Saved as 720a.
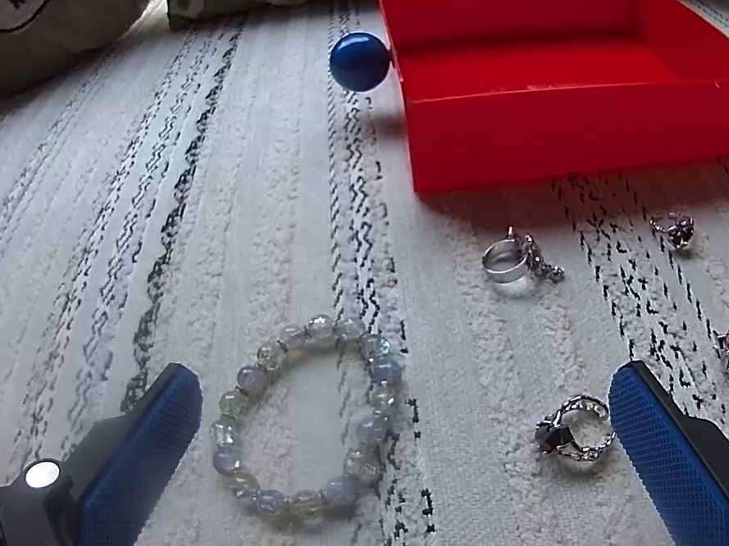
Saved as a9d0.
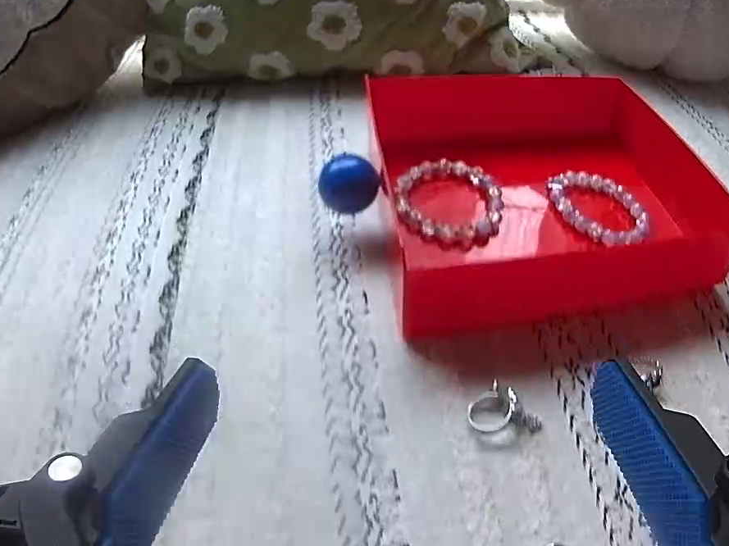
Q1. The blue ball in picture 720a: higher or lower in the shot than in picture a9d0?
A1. higher

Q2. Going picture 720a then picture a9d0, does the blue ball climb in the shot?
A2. no

